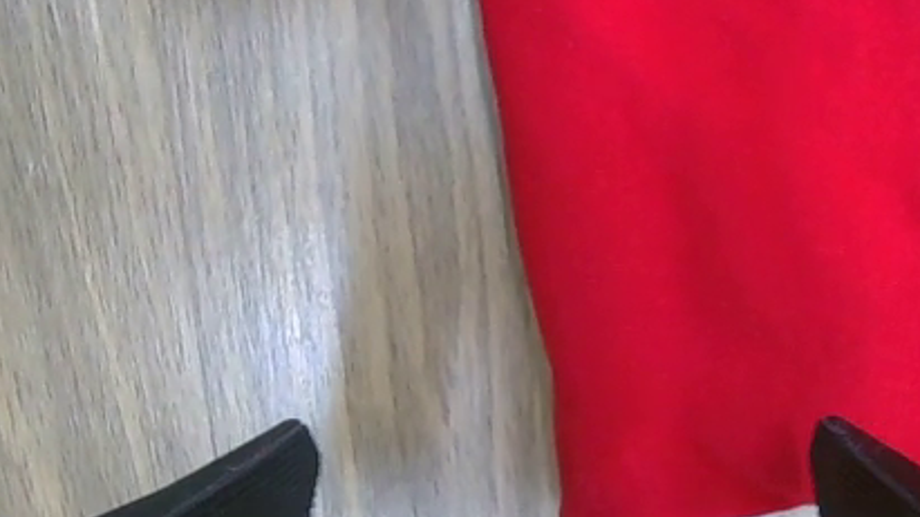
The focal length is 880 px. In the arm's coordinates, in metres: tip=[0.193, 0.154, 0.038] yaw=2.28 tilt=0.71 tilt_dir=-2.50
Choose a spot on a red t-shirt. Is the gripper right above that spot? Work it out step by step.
Red t-shirt: pixel (903, 81)
Spot straight below the gripper: (554, 399)
Error right in the picture ≈ 0.066 m
Error up in the picture ≈ 0.060 m
Picture right, in the arm's axes = (cos(yaw), sin(yaw)) = (cos(2.28), sin(2.28)) = (-0.651, 0.759)
Picture up, in the arm's axes = (-sin(yaw), cos(yaw)) = (-0.759, -0.651)
Move = error right × picture right + error up × picture up = 0.066 × (-0.651, 0.759) + 0.060 × (-0.759, -0.651) = (-0.089, 0.011) m
Target = tip + move = (0.193, 0.154) + (-0.089, 0.011) = (0.104, 0.165) m
Distance to move = √((-0.089)² + 0.011²) = 0.090 m
Lined up (within 0.02 m)? 0.090 ≥ 0.02, so no
